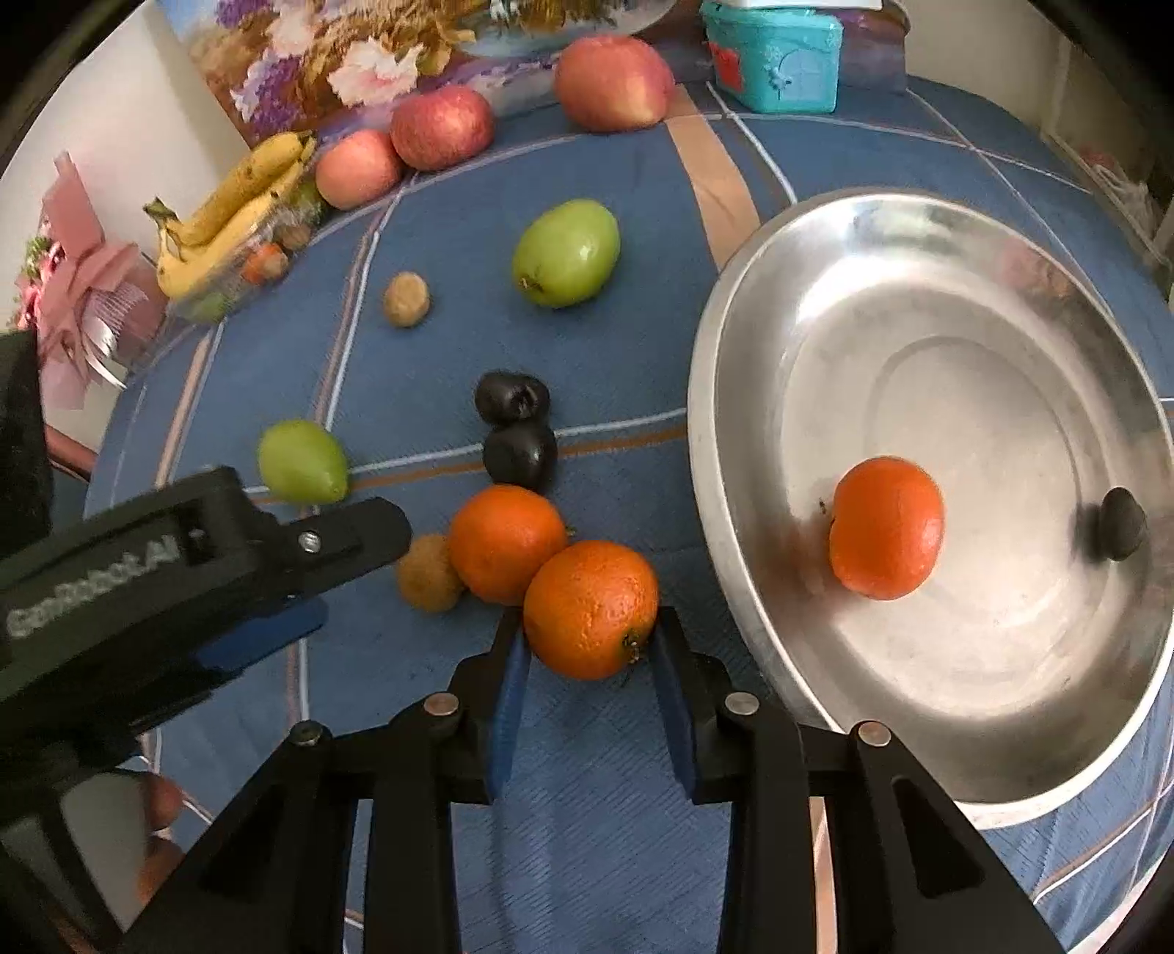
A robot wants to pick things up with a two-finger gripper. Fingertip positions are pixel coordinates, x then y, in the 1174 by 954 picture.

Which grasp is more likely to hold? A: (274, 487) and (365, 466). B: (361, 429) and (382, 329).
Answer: A

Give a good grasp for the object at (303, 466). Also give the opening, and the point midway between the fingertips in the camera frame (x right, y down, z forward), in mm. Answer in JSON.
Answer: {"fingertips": [[307, 534], [328, 414]], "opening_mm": 57, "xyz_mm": [-119, -15, 174]}

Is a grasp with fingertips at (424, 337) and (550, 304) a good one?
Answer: No

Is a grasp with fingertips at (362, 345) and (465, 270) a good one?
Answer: Yes

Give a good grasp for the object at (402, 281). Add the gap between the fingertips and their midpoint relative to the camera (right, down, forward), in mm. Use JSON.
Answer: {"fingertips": [[376, 338], [448, 274]], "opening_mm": 47, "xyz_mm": [-84, -96, 192]}

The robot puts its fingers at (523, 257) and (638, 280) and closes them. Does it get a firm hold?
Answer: Yes

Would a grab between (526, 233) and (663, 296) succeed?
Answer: Yes

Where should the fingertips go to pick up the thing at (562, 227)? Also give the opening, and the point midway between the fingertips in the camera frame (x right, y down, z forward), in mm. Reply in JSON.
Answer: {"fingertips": [[508, 261], [652, 283]], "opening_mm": 69, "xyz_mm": [-4, -96, 167]}

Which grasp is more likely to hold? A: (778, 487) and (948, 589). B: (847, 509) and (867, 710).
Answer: A

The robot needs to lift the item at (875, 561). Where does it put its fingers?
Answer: [[821, 453], [911, 627]]

